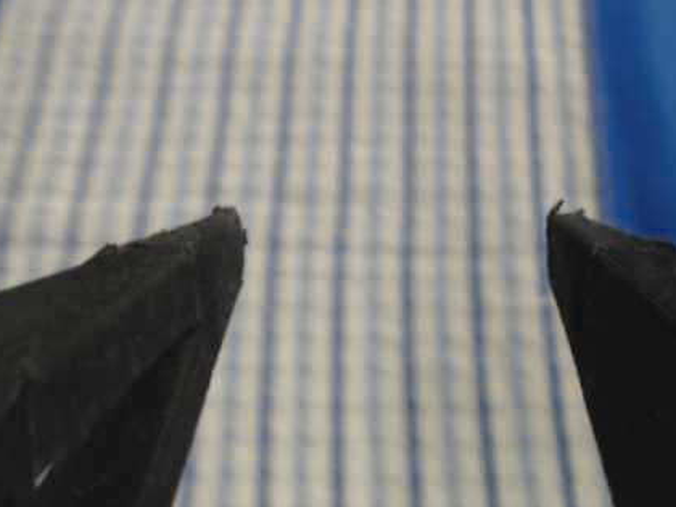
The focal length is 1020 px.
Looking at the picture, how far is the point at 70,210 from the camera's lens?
416 mm

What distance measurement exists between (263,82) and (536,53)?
0.409 ft

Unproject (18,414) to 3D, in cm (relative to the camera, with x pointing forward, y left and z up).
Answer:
(9.3, 2.8, -1.4)

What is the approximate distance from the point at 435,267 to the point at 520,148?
0.071 meters

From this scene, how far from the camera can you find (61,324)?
0.110m

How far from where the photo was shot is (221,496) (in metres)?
0.351

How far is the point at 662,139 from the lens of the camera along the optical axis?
433 mm

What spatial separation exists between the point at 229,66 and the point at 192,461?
7.15 inches

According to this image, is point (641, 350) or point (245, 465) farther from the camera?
point (245, 465)

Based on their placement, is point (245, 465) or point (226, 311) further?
point (245, 465)

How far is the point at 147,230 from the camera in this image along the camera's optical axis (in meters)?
0.410

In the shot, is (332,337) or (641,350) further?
(332,337)

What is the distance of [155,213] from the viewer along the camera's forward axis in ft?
1.361

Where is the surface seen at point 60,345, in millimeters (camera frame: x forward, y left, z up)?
(104, 28, -9)

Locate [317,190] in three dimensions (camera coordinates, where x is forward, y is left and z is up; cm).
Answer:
(42.0, 0.8, 2.6)

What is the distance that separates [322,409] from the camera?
0.368 metres

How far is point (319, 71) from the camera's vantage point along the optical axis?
45.4 cm

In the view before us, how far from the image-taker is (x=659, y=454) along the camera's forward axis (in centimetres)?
12.9

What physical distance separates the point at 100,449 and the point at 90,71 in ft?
1.132

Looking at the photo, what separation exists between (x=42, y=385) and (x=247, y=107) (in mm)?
354

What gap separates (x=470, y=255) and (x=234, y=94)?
0.128 metres
